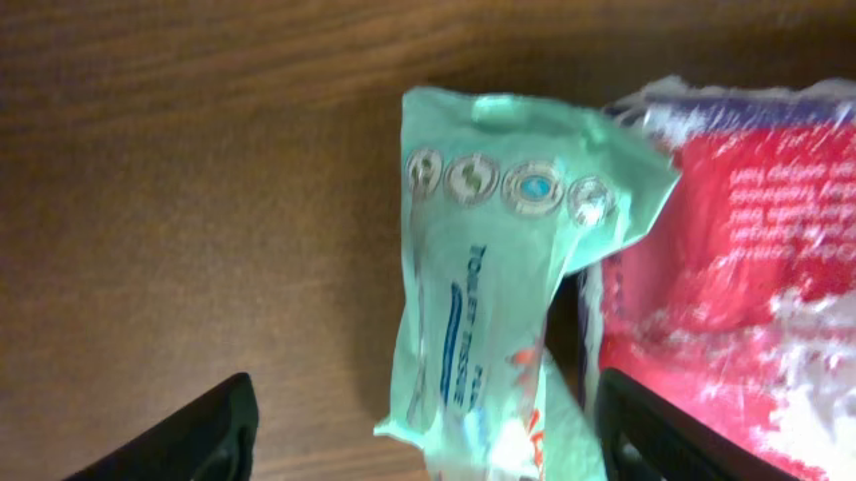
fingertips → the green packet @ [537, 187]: 2.1 in
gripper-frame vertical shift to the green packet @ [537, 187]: 1.5 in up
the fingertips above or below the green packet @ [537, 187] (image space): below
